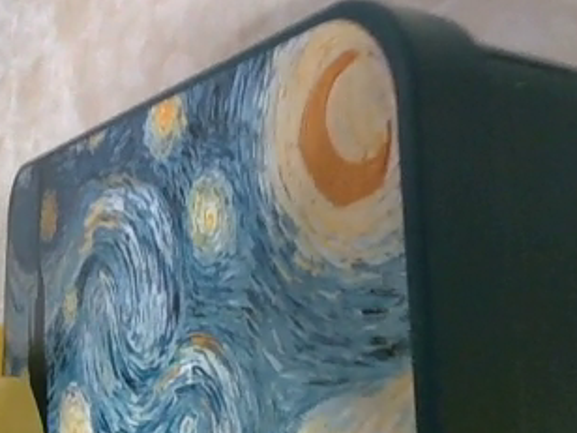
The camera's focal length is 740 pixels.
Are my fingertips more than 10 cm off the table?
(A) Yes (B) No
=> (B)
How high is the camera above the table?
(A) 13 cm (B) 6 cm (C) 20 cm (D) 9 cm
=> (A)
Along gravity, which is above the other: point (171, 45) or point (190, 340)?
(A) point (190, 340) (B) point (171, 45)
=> (A)
